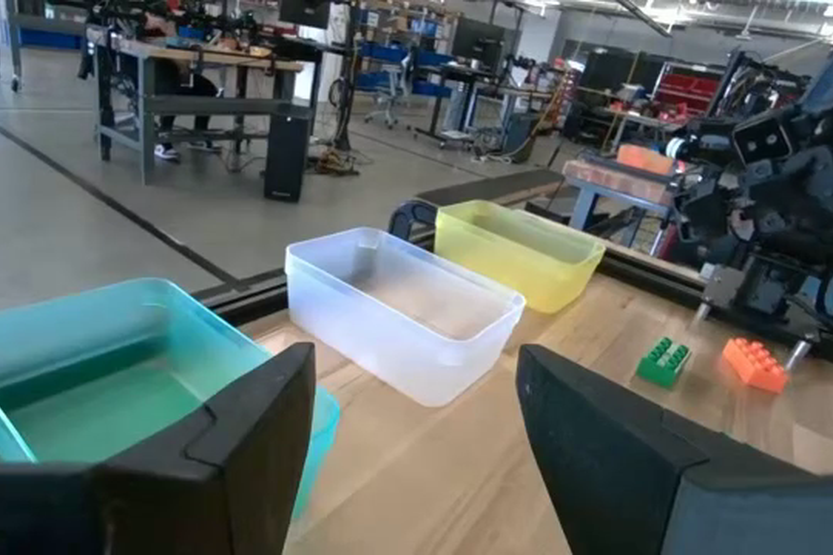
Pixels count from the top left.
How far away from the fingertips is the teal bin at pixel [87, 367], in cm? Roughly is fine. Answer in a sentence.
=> I estimate 30 cm.
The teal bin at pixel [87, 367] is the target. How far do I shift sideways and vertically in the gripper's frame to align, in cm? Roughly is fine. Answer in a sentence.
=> You'd move 20 cm left and 11 cm down.
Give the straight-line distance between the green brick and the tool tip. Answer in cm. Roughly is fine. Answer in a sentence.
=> The fingertips are 44 cm from the green brick.
